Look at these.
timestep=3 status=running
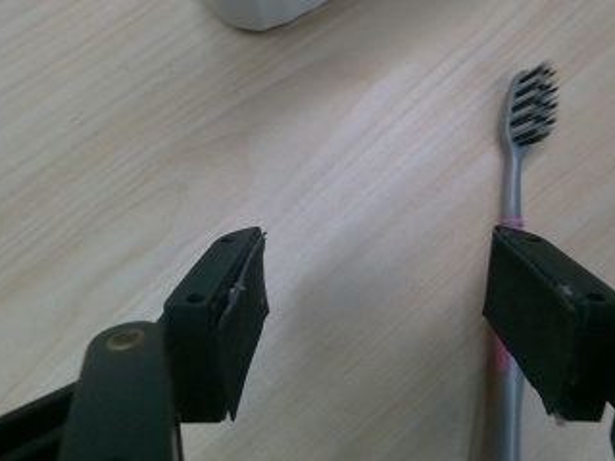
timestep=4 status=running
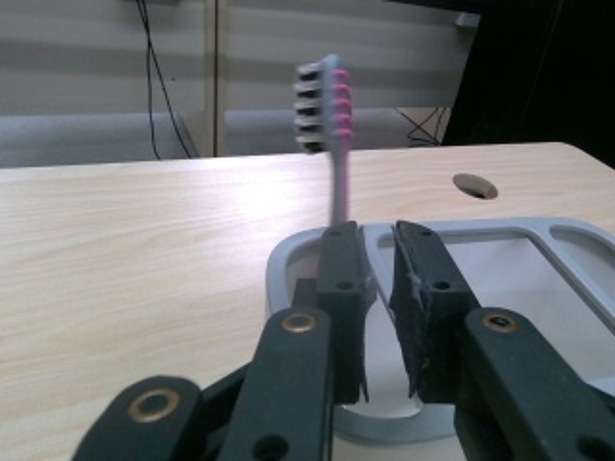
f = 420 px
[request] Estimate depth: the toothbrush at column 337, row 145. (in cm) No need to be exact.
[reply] 14
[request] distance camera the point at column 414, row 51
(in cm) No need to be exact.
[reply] 162
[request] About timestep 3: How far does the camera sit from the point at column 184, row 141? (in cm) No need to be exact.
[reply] 16
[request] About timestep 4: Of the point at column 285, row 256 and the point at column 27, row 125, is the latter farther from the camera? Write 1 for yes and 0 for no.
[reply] 1
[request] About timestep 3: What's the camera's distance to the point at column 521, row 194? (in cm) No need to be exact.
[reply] 15
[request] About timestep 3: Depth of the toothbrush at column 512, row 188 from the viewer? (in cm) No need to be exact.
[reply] 15
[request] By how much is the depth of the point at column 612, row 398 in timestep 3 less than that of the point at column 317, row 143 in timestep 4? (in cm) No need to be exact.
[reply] 8
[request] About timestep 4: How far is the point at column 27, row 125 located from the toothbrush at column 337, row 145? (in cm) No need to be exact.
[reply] 184
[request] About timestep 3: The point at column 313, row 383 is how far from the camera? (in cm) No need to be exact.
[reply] 14
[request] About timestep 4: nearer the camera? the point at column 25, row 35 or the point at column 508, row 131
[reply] point at column 25, row 35
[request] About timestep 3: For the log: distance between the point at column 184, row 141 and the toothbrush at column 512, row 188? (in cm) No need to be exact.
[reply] 12
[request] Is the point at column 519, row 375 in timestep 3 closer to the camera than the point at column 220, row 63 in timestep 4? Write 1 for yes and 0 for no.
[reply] 1
